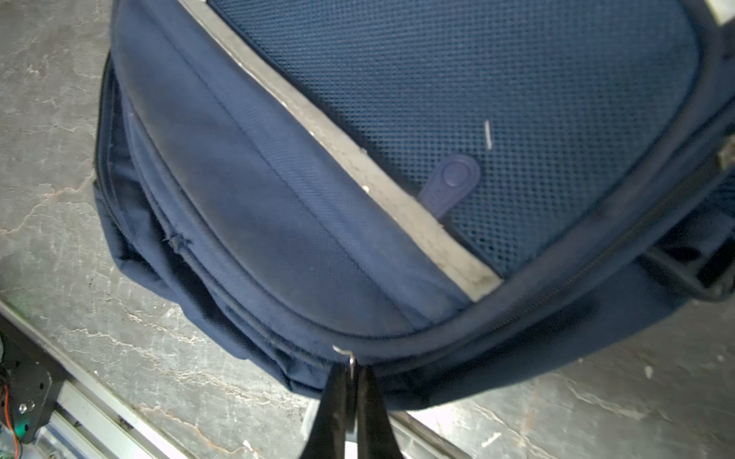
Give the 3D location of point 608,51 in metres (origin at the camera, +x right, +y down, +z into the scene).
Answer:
(0.074, -0.048, 0.074)

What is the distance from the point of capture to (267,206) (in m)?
0.108

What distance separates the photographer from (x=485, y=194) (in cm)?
8.3

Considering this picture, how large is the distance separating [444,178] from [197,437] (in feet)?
0.874

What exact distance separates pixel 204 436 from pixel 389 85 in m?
0.272

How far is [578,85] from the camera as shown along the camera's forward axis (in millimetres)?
77

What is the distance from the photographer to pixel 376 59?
0.313 ft

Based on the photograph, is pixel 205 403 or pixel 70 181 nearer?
pixel 205 403

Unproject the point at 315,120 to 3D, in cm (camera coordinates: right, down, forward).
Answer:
(-1.5, -3.9, 10.0)

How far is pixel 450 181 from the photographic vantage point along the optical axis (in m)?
0.085

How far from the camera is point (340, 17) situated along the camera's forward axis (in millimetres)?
101

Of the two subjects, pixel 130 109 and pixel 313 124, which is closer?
pixel 313 124

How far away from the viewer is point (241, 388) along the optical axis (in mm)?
203

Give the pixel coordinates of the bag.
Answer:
(278, 238)

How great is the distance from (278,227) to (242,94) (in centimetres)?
5.6

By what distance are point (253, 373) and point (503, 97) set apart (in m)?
0.227

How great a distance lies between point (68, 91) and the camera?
276 millimetres

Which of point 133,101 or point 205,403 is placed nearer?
point 133,101
